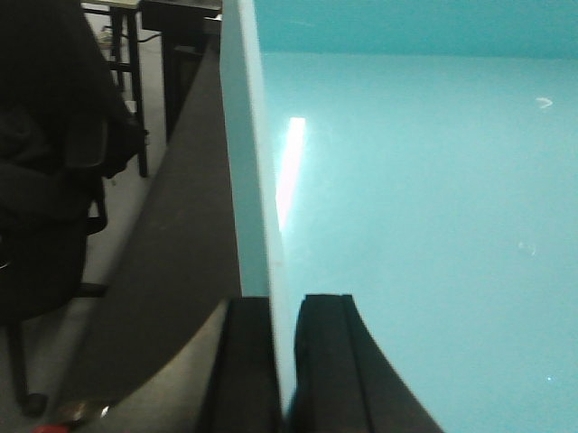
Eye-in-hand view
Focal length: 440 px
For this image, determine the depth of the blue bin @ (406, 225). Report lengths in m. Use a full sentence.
The range from the camera to the blue bin @ (406, 225) is 0.213m.
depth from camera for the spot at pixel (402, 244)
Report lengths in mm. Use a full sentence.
Measured from the camera, the spot at pixel (402, 244) is 207mm away.
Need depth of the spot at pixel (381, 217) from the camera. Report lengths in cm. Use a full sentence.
The range from the camera to the spot at pixel (381, 217) is 21.1cm.
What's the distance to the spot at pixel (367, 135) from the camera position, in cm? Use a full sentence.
The spot at pixel (367, 135) is at a depth of 22.8cm.
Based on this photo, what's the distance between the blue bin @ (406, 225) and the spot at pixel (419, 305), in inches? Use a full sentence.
The spot at pixel (419, 305) lies at a distance from the blue bin @ (406, 225) of about 1.5in.
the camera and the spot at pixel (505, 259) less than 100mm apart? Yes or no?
no
